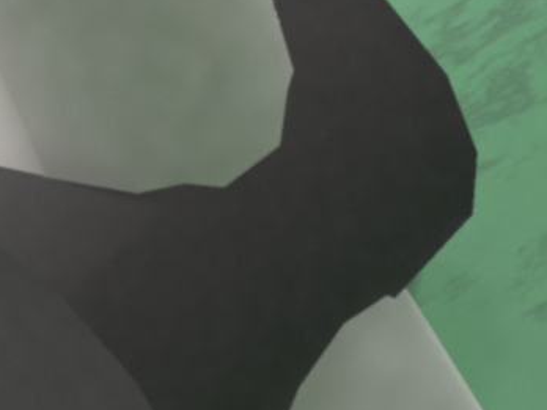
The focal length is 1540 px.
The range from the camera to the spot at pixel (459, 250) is 630 millimeters.
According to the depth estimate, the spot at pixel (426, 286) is 618 millimeters from the camera.
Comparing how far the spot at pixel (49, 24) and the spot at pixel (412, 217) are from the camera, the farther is the spot at pixel (412, 217).
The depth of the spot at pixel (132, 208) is 291 millimeters.
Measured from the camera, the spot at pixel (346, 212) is 314 millimeters away.
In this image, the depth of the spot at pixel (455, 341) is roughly 565 millimeters.
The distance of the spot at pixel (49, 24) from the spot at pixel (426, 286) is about 367 millimeters.
